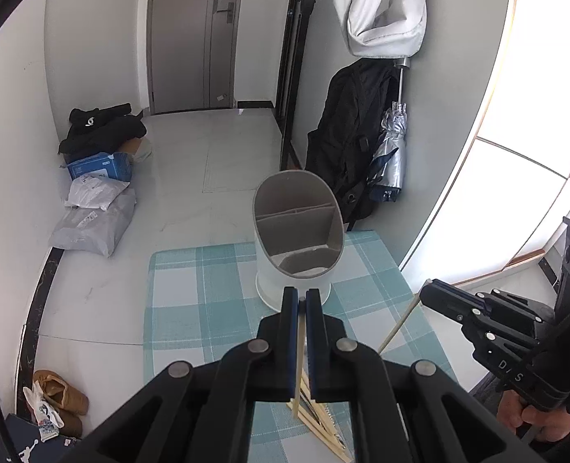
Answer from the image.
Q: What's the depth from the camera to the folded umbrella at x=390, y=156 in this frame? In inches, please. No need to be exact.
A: Approx. 19 inches.
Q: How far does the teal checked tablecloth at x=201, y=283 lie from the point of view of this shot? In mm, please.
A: Approx. 388 millimetres.
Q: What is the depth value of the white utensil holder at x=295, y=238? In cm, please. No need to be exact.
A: Approx. 33 centimetres.
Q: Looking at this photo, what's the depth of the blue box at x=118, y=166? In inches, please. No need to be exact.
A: Approx. 41 inches.
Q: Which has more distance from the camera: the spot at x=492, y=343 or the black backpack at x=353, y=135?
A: The black backpack at x=353, y=135.
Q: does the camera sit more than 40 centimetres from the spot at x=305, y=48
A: Yes.
